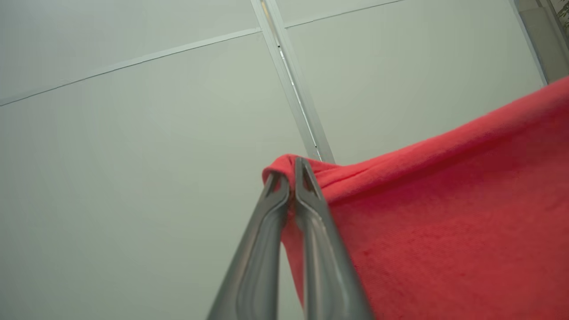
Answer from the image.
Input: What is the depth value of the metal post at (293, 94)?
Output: Looks like 0.566m.
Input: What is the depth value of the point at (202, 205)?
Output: Looks like 0.505m.
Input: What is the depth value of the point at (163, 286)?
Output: Looks like 0.485m.
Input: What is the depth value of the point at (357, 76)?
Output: Looks like 0.606m.
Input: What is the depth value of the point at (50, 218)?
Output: Looks like 0.418m.
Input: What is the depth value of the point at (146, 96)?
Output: Looks like 0.468m.
